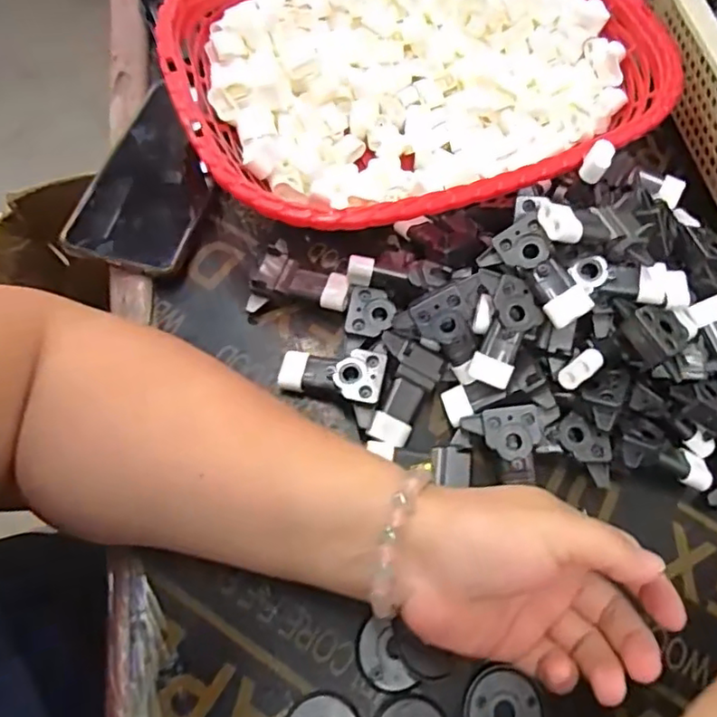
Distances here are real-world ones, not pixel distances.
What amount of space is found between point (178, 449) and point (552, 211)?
23.4 centimetres

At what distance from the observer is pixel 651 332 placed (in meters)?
0.331

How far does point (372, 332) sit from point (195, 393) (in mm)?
116

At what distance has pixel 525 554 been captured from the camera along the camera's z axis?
0.870ft

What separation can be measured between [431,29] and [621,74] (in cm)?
15.6

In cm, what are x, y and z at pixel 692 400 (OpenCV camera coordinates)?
(20.0, 2.5, 33.7)

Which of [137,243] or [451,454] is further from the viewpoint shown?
[137,243]

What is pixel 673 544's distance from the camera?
35.8 centimetres

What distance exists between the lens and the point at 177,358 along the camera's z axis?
342 mm

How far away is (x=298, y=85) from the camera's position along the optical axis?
433 millimetres

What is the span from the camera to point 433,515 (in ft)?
0.898

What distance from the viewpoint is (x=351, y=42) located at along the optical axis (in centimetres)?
45.1

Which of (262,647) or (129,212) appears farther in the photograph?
(129,212)

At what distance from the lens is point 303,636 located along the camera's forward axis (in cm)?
34.6

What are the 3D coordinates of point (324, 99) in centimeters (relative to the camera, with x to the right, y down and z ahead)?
(-2.5, -19.8, 43.6)

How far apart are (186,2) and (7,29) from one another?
1440mm

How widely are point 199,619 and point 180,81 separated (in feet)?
1.046

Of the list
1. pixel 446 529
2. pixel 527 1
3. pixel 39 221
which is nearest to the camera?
pixel 446 529

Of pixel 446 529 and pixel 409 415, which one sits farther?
pixel 409 415

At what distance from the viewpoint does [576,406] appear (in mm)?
360

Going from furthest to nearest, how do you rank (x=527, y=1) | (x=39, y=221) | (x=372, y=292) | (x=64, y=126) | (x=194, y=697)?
1. (x=64, y=126)
2. (x=39, y=221)
3. (x=527, y=1)
4. (x=372, y=292)
5. (x=194, y=697)

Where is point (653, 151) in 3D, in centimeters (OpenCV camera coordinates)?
(25.4, -17.8, 46.5)

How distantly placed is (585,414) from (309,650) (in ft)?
0.674
